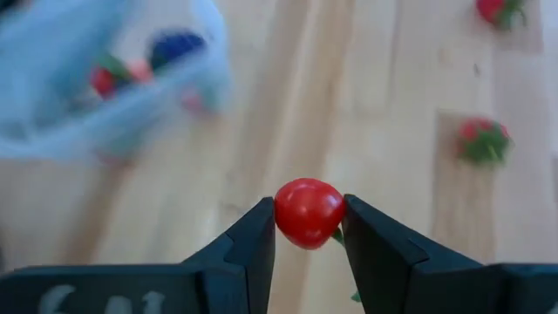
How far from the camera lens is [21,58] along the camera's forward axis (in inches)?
9.08

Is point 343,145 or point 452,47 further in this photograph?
point 452,47

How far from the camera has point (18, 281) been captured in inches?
1.41

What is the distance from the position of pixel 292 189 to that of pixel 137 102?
0.441 ft

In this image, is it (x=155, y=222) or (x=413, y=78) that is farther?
(x=413, y=78)

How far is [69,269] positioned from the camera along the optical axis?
0.036m

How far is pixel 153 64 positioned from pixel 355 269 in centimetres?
24.1

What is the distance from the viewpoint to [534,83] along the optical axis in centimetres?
24.8

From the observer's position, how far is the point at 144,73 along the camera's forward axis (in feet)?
0.848

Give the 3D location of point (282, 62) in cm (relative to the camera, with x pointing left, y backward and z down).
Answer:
(-0.1, -28.1, -9.7)

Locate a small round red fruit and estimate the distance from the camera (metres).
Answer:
(309, 214), 0.098 metres

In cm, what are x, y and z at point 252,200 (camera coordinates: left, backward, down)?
(2.5, -23.9, 3.4)

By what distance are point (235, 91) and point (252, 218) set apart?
0.696ft

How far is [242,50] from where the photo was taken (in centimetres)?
29.1

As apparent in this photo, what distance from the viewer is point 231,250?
0.065m

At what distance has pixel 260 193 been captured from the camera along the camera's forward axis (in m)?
0.240

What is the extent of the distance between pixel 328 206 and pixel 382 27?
0.827ft

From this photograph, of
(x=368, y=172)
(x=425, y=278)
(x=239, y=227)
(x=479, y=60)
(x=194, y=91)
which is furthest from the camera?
(x=479, y=60)
